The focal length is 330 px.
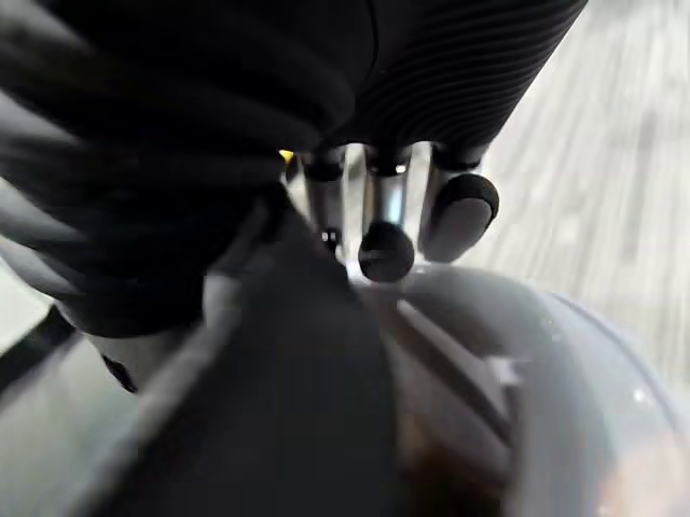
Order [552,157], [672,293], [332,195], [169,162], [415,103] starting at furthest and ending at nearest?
[552,157] > [672,293] > [332,195] > [415,103] > [169,162]

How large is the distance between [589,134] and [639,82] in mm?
207

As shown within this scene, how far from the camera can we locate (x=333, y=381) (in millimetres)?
73

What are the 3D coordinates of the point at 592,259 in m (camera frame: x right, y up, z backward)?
(0.493, 0.030, -0.634)

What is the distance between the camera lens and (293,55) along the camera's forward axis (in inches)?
2.00

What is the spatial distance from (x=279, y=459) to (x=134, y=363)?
0.130ft

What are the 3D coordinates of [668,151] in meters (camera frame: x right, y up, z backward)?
(0.702, 0.262, -0.680)

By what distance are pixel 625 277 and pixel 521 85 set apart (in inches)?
27.19

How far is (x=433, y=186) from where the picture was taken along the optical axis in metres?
0.102

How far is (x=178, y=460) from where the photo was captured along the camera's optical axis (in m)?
0.070

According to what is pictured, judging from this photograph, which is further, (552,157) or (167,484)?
(552,157)

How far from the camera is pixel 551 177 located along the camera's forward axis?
82.7 cm

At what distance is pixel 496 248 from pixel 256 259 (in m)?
0.827

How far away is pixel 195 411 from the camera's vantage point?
0.073 meters

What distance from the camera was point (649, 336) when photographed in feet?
1.630

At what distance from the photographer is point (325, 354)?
2.95 inches

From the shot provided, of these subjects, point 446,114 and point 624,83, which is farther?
point 624,83

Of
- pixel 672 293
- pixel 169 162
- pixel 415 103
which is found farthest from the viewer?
pixel 672 293

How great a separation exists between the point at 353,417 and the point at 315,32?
7.3 centimetres

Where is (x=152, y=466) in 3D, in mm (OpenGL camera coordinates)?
(-38, -40, -69)

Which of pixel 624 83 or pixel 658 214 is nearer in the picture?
pixel 658 214

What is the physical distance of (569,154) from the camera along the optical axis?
83.6 centimetres

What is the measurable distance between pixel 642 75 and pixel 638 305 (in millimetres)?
734
